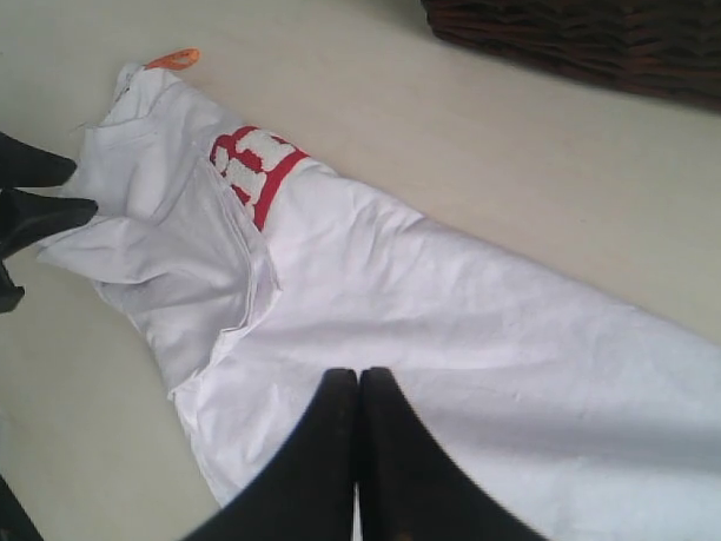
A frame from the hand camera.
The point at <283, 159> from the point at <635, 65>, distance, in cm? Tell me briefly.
24.5 cm or so.

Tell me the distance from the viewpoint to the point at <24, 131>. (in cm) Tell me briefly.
61.6 cm, roughly.

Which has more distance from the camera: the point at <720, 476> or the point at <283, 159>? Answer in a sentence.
The point at <283, 159> sits farther back.

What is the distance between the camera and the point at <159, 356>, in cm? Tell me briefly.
44.2 cm, roughly.

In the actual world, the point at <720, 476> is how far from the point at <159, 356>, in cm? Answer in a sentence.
They're about 36.0 cm apart.

